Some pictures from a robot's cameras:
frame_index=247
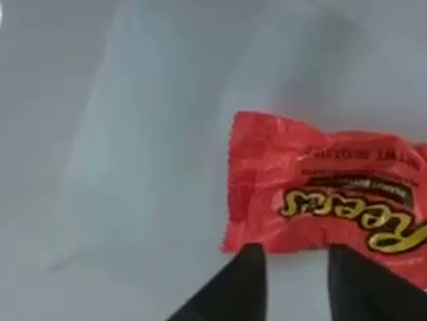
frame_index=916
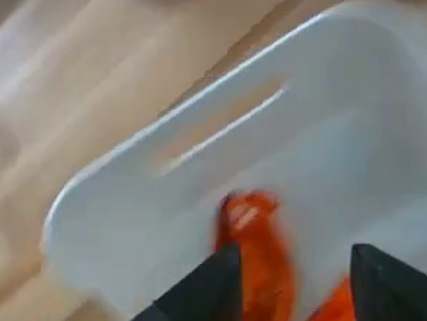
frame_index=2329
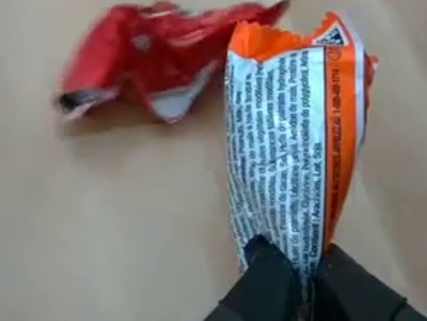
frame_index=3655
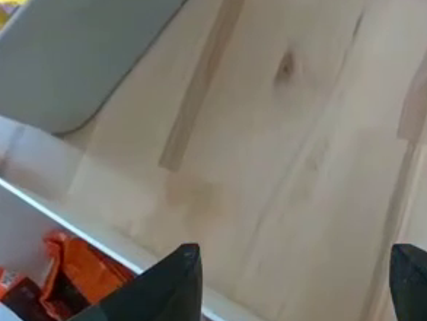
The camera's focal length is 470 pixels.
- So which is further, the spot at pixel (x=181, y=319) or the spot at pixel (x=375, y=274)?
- The farther one is the spot at pixel (x=375, y=274).
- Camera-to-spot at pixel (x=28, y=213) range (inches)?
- Approximately 8.4 in.
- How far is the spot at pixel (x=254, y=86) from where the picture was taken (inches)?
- Close to 9.5 in.
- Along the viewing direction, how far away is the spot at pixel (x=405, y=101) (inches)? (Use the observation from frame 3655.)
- Looks like 8.4 in.
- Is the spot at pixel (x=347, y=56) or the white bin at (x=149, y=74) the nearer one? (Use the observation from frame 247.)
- Should be the spot at pixel (x=347, y=56).
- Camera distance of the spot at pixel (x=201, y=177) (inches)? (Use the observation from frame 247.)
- That's 7.0 in.
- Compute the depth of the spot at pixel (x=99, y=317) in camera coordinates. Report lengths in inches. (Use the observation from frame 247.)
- Somewhere near 6.6 in.
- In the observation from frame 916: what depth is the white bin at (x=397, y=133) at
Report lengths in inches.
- About 8.1 in.
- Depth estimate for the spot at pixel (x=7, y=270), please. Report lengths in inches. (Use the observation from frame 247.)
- 6.6 in, roughly.
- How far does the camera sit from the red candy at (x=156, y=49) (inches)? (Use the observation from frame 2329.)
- Close to 5.7 in.
